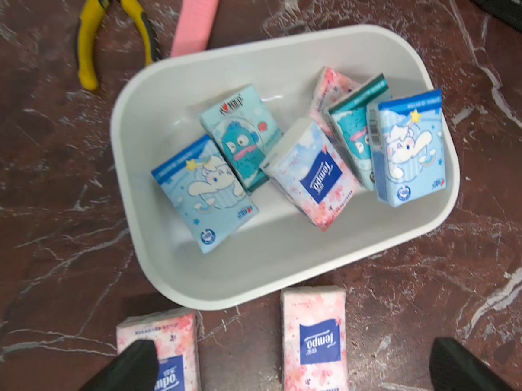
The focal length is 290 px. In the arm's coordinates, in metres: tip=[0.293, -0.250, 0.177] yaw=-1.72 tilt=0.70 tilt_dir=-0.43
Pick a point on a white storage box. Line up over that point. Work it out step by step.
White storage box: pixel (260, 259)
Where the gripper would land: (259, 301)
Gap right in the image: about 0.007 m
Gap up in the image: about 0.023 m
Image right, in the arm's axes = (cos(yaw), sin(yaw)) = (cos(-1.72), sin(-1.72)) = (-0.149, -0.989)
Image up, in the arm's axes = (-sin(yaw), cos(yaw)) = (0.989, -0.149)
Move = gap right * image right + gap up * image up = 0.007 * (-0.149, -0.989) + 0.023 * (0.989, -0.149) = (0.022, -0.010) m
Goal = tip + move = (0.293, -0.250) + (0.022, -0.010) = (0.315, -0.260) m
Length of the move = sqrt(0.022^2 + (-0.010)^2) = 0.024 m
Lined up already (within 0.02 m)? 0.024 >= 0.02, so no
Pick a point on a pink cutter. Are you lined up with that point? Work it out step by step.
Pink cutter: pixel (197, 4)
Where the gripper would land: (259, 301)
Gap right in the image: about -0.056 m
Gap up in the image: about 0.238 m
Image right, in the arm's axes = (cos(yaw), sin(yaw)) = (cos(-1.72), sin(-1.72)) = (-0.149, -0.989)
Image up, in the arm's axes = (-sin(yaw), cos(yaw)) = (0.989, -0.149)
Move = gap right * image right + gap up * image up = -0.056 * (-0.149, -0.989) + 0.238 * (0.989, -0.149) = (0.244, 0.020) m
Goal = tip + move = (0.293, -0.250) + (0.244, 0.020) = (0.537, -0.230) m
Length of the move = sqrt(0.244^2 + 0.020^2) = 0.245 m
Lined up (within 0.02 m)? 0.245 >= 0.02, so no
